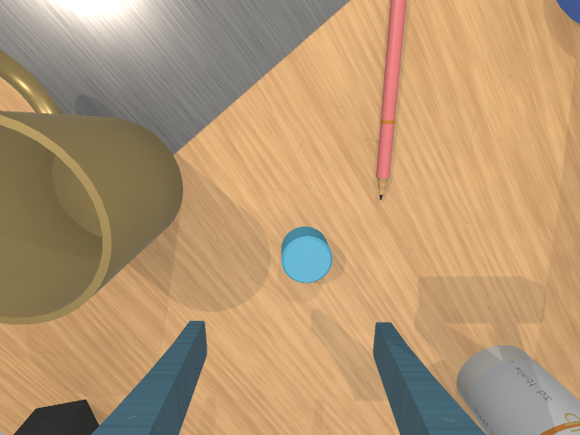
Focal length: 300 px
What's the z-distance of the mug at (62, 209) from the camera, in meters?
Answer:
0.177 meters
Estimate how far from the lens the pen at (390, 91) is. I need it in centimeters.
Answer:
16.3 centimeters
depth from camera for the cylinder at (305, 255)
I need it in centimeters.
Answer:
17.5 centimeters
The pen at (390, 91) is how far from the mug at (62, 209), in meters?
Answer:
0.198 meters
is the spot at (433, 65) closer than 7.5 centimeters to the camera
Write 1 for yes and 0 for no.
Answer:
0
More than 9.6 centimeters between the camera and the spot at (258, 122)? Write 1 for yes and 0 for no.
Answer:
1
